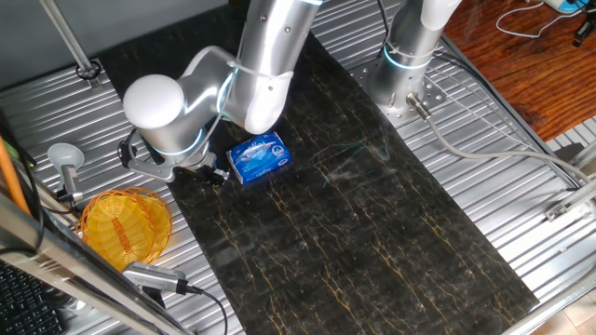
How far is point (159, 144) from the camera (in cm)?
73.0
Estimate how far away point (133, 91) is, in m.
0.642
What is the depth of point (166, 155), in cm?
79.8
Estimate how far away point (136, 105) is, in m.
0.637
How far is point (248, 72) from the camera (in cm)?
68.3
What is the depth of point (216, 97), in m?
0.711
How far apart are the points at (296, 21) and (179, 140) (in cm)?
28.2
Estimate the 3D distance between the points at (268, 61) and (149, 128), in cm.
21.4
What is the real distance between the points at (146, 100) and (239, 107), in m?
0.145
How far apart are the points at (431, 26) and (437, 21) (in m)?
0.015
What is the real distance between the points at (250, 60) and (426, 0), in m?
0.435
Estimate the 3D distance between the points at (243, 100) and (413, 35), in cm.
49.8
